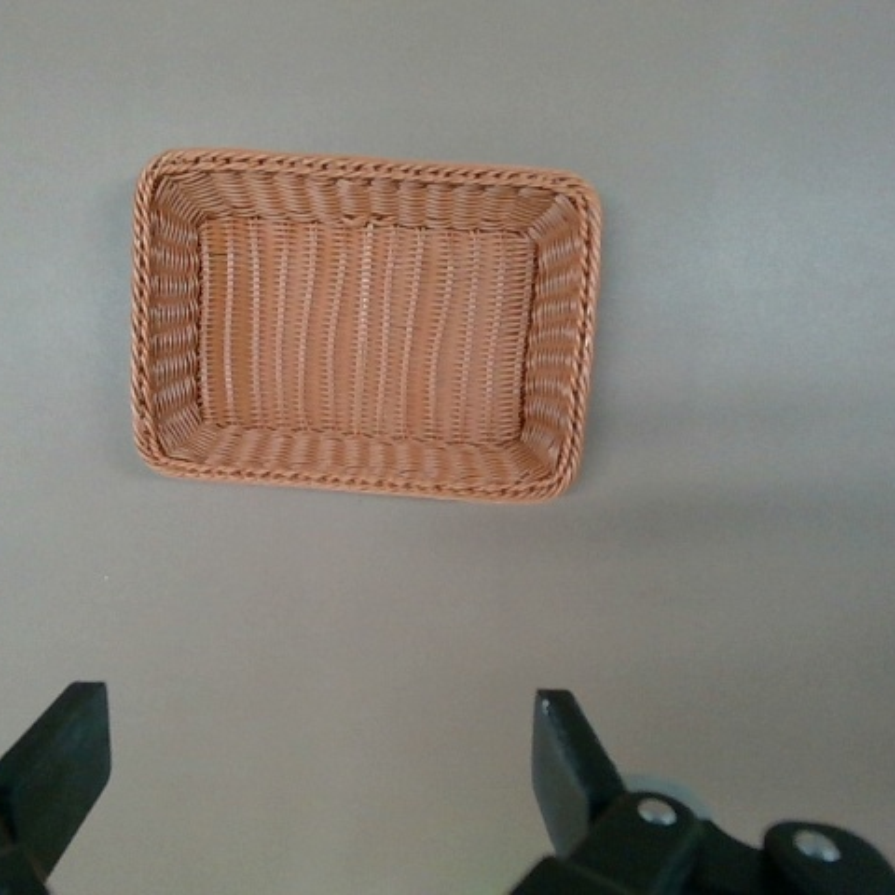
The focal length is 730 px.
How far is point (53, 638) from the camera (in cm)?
65.3
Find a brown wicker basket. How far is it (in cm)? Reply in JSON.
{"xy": [358, 325], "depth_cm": 59.5}
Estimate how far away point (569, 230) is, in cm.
53.8
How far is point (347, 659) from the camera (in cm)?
64.5
